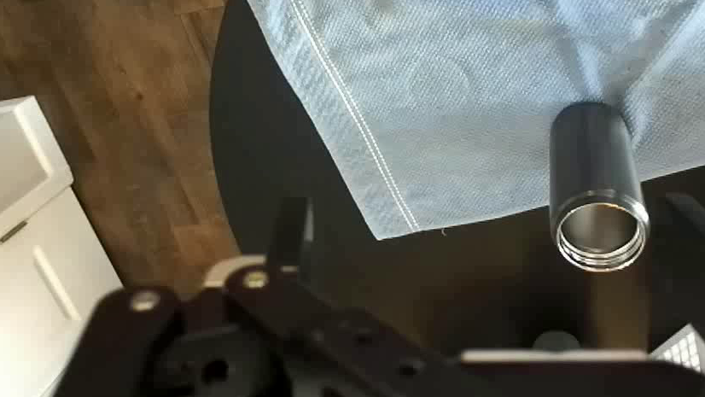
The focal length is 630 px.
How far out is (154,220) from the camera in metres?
2.062

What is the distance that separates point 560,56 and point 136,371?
66.4cm

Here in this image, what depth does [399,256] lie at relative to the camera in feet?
2.922

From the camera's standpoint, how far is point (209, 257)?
2.091m

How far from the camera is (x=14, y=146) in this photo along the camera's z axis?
1.893 metres

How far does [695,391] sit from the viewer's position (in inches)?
3.55

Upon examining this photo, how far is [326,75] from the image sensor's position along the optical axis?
0.762 meters

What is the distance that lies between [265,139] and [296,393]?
0.759 meters

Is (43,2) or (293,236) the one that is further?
(43,2)

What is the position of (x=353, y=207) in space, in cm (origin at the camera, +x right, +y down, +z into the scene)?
(0.2, 1.2, 86.5)

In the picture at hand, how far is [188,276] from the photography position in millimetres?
2165

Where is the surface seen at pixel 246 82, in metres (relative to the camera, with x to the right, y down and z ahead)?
(-0.137, -0.150, 0.802)

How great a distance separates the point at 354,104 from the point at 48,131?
154.9 cm

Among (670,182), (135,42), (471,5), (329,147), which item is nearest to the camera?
(471,5)

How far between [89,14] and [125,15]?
110 millimetres

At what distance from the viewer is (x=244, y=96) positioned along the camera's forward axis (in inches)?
32.08

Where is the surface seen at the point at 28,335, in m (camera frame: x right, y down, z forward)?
(-0.937, 0.396, 1.863)

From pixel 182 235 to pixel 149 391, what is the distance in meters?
2.043

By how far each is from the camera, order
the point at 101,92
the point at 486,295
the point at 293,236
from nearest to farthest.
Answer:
the point at 293,236
the point at 486,295
the point at 101,92

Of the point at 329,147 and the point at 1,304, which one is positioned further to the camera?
the point at 1,304

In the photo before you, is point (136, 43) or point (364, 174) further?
point (136, 43)

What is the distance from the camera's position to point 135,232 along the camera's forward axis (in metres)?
2.117

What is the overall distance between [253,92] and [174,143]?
1.132 m
